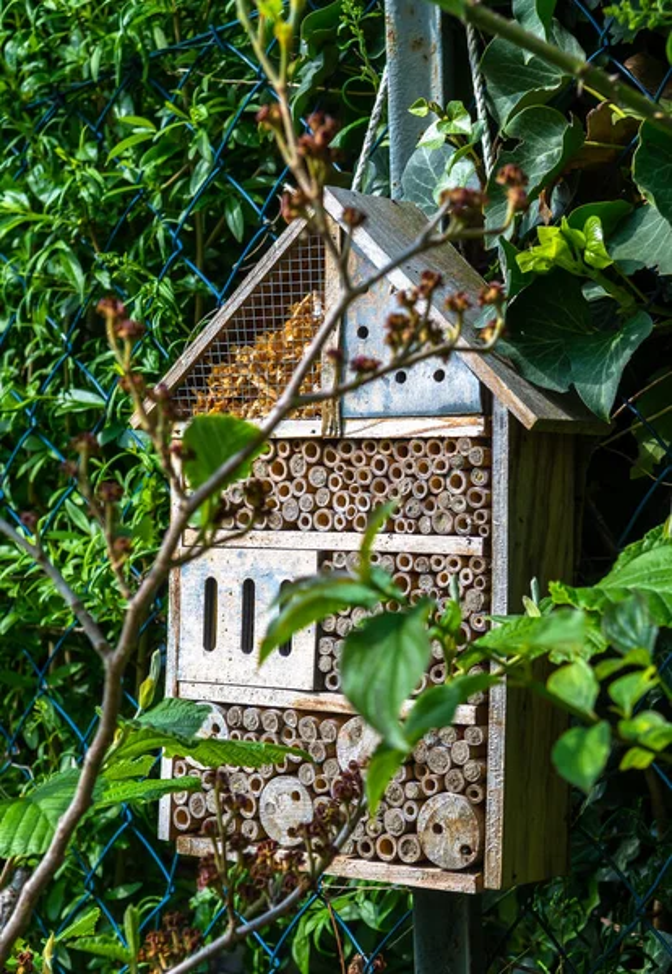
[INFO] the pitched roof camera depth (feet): 4.4
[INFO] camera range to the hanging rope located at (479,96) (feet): 4.5
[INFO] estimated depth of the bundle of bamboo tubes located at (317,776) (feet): 4.4
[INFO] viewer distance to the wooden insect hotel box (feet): 4.2
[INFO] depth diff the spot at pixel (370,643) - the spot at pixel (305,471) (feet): -1.5
